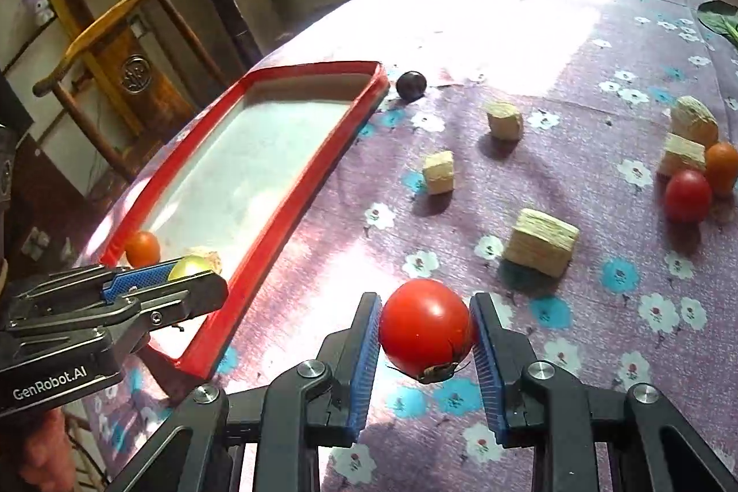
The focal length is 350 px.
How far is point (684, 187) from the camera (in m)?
0.163
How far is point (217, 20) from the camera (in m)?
1.494
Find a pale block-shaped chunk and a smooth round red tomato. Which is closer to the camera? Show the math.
Pale block-shaped chunk: at (540, 241), depth ≈ 17.0 cm
Smooth round red tomato: at (425, 330), depth ≈ 10.0 cm
Depths: 10.0 < 17.0
Closer: smooth round red tomato
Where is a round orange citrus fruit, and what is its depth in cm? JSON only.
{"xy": [722, 158], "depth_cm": 16.1}
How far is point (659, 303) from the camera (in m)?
0.153
